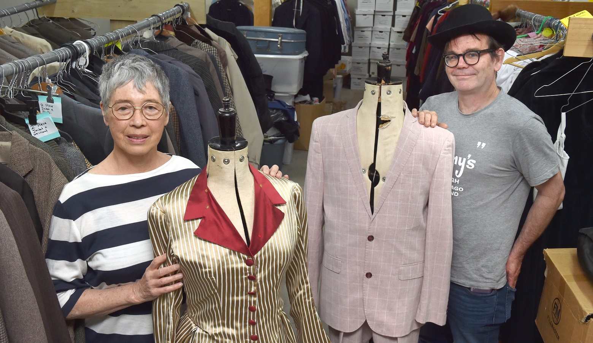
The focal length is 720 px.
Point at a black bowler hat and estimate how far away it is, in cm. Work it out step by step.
Location: (473, 25)
Opposite edges: (428, 36), (514, 29)
Size in pixels = √((514 - 428)² + (36 - 29)²) = 86 px
Real size ≈ 28.9 cm
Depth = focal length × real size / size in pixels = 720 × 28.9 / 86 = 242.0 cm
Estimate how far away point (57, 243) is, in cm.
202.5
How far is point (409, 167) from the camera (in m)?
2.194
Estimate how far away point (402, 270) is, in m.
2.260
